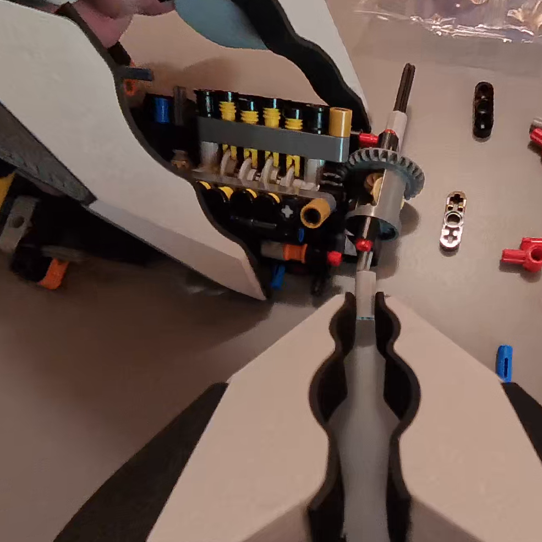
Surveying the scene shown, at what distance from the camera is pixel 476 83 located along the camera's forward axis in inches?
7.23

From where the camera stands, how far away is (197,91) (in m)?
0.172

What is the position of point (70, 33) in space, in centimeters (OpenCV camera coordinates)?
(-4.3, -5.2, 12.3)

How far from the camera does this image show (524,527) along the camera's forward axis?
0.178 ft

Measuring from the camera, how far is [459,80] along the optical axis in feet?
0.612

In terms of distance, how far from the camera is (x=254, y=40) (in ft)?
0.579

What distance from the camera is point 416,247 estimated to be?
0.535 feet

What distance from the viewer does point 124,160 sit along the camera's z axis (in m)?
0.131

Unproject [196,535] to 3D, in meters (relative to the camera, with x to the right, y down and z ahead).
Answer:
(-0.011, 0.039, 0.063)

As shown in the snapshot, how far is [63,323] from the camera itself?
19.2cm

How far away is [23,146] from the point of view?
0.121m

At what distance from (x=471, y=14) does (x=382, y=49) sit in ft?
0.126

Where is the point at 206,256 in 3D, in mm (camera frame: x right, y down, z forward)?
(-18, -3, 148)
